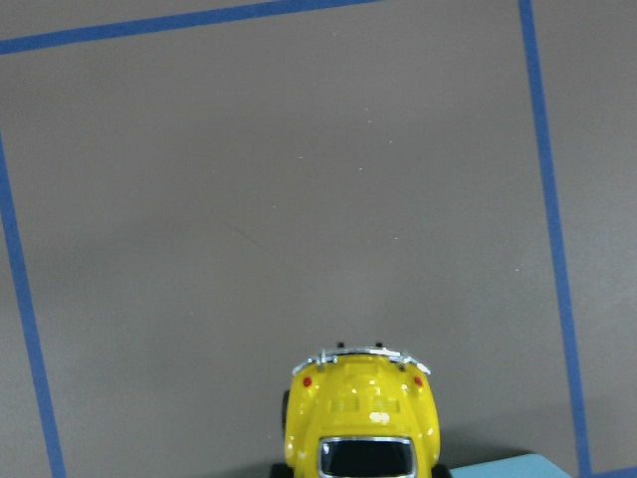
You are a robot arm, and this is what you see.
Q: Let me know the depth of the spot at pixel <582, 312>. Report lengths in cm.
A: 35.3 cm
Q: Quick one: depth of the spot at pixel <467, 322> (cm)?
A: 34.9 cm
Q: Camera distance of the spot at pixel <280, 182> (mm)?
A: 337 mm
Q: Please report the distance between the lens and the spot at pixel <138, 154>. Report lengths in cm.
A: 33.1 cm
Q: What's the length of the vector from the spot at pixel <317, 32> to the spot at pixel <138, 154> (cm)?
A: 15.6 cm
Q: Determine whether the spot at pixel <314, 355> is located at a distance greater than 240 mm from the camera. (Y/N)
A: Y
